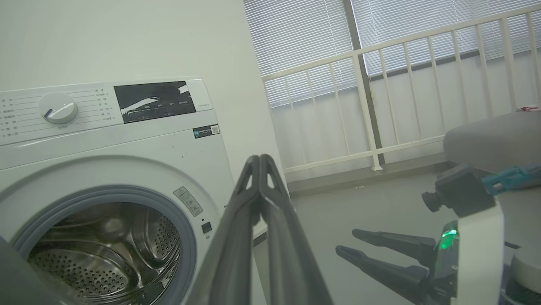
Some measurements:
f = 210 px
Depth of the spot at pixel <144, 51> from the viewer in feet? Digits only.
3.0
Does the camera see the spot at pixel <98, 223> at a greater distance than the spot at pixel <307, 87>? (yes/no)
no
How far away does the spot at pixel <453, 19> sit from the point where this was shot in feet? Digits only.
5.1
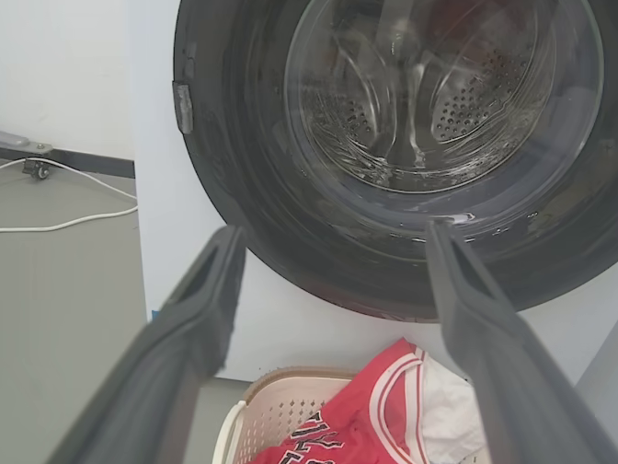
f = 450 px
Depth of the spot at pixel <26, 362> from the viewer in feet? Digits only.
2.4
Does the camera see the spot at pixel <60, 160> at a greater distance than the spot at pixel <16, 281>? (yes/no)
yes
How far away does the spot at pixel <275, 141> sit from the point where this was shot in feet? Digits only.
1.5
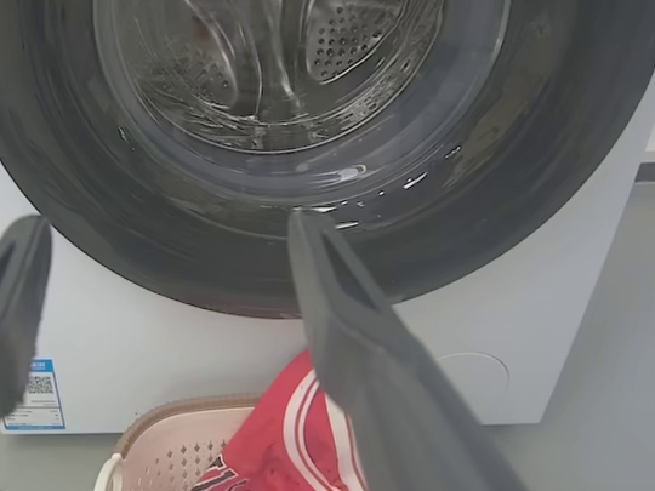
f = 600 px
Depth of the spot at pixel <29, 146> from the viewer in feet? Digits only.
1.4
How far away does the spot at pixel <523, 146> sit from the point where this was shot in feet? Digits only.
1.6
